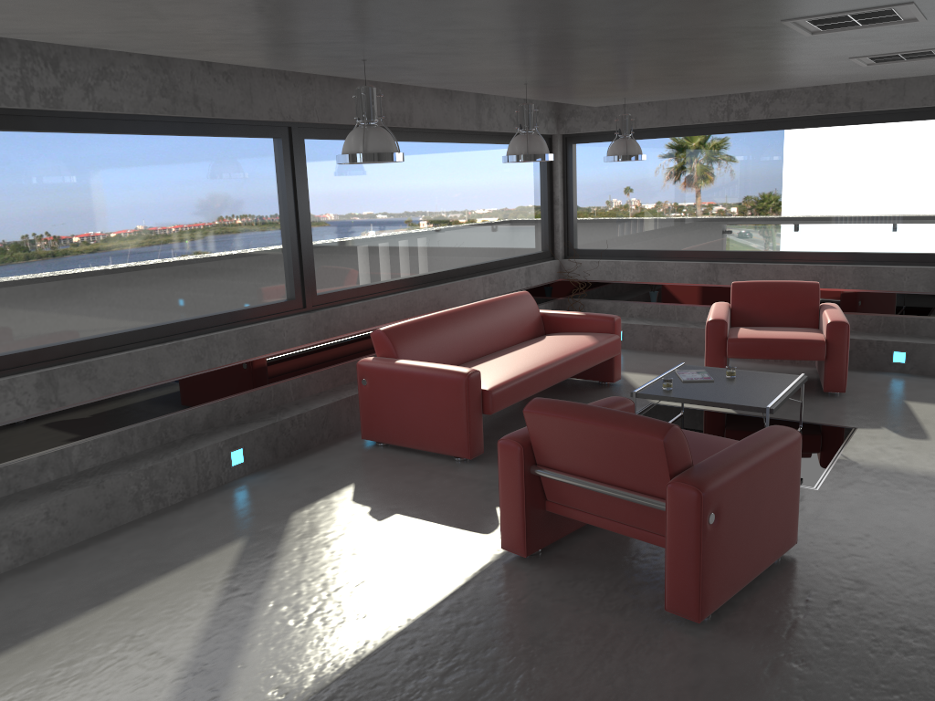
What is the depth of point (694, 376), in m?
6.180
